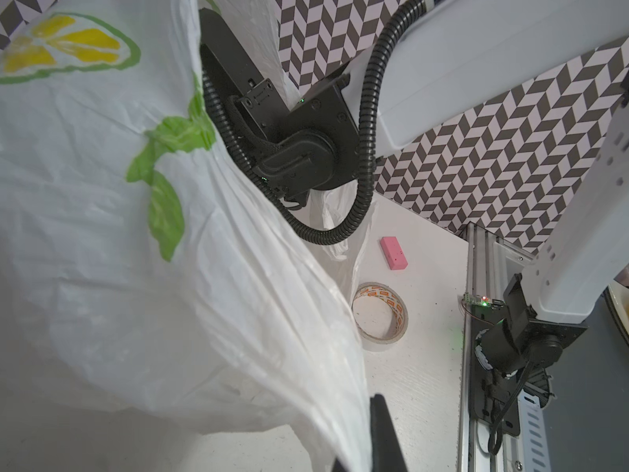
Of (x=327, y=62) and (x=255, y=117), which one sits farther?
(x=327, y=62)

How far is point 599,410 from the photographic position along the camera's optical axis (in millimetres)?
338

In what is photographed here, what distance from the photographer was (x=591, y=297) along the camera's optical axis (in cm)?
21.5

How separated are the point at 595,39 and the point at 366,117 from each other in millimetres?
115

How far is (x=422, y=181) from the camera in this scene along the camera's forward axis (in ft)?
1.973

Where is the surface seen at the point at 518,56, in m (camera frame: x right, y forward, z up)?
(0.105, 0.126, 0.087)

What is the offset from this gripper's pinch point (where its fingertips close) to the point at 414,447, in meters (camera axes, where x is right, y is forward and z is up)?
(0.102, 0.187, -0.175)

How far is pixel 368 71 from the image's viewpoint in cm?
15.0

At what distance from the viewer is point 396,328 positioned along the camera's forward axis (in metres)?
0.365

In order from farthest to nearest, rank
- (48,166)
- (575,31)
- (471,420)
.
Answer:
1. (471,420)
2. (575,31)
3. (48,166)

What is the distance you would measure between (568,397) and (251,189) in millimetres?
562

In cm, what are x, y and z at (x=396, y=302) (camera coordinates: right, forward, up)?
(12.7, 37.7, -9.5)

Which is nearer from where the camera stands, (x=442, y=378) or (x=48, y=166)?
(x=48, y=166)

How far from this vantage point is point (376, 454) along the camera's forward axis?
0.059 metres

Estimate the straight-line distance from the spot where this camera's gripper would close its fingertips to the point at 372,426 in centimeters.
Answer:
2.3

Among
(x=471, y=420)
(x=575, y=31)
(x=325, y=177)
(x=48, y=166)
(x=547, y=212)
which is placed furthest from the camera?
(x=547, y=212)

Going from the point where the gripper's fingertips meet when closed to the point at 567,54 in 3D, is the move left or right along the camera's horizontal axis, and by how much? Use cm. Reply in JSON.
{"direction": "right", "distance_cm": 11.2}

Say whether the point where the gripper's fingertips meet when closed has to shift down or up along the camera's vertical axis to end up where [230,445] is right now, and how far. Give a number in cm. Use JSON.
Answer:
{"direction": "down", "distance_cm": 13.0}

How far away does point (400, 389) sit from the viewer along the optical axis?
1.040 feet

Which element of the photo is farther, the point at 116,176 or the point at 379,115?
the point at 379,115

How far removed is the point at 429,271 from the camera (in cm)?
45.9

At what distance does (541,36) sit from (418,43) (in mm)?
59

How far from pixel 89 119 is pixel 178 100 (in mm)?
24

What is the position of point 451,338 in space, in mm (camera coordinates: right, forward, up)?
(219, 379, -153)

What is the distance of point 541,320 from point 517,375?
0.161 meters

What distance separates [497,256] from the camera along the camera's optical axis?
1.737 ft

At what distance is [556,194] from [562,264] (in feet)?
1.382
